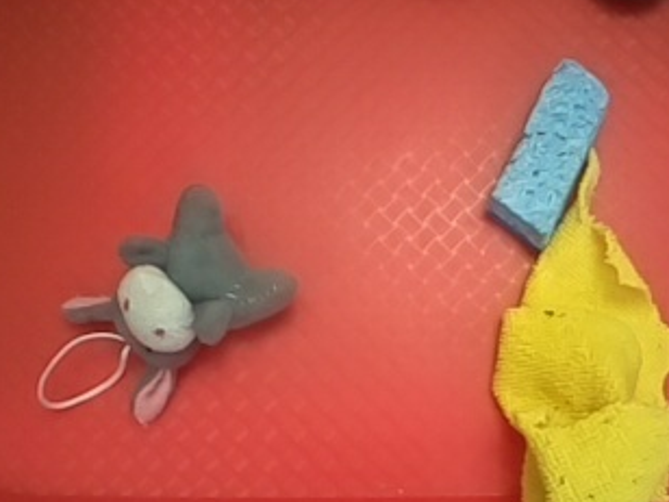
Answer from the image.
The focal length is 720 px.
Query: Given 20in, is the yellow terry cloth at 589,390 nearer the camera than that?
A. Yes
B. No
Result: A. Yes
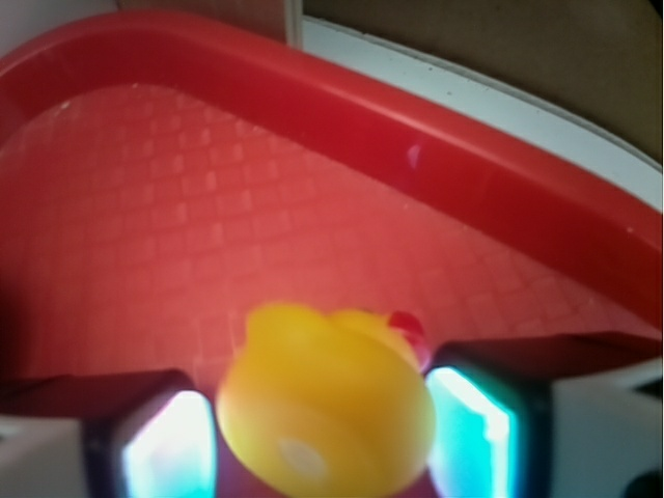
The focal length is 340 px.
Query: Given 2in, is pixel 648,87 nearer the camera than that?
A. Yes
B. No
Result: B. No
